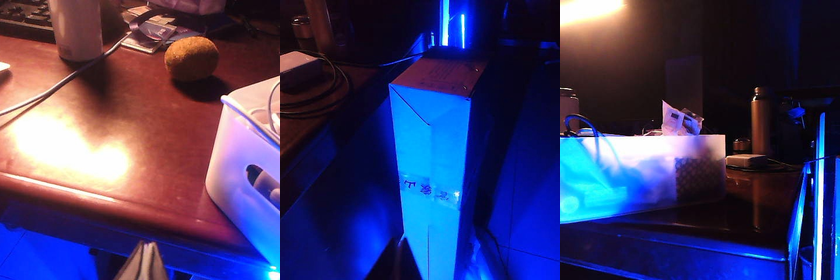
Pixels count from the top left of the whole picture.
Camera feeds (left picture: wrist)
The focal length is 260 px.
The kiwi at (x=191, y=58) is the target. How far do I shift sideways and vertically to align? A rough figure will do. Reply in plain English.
The alignment correction needed for the kiwi at (x=191, y=58) in the gripper's frame is 3 centimetres to the right and 1 centimetre up.
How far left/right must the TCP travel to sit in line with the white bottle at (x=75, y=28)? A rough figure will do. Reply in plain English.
The TCP must translate sideways to align with the white bottle at (x=75, y=28), by 12 centimetres to the left.
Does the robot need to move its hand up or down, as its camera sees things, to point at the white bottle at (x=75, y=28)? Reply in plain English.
In this camera frame, the fingers aim at the white bottle at (x=75, y=28) once they move up.
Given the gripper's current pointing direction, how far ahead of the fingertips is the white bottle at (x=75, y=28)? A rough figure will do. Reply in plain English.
Along where the gripper points, the separation between its tips and the white bottle at (x=75, y=28) is 32 centimetres.
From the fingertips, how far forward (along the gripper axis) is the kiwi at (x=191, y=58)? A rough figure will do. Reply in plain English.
Measured along the approach axis, the fingertips are short of the kiwi at (x=191, y=58) by 28 centimetres.
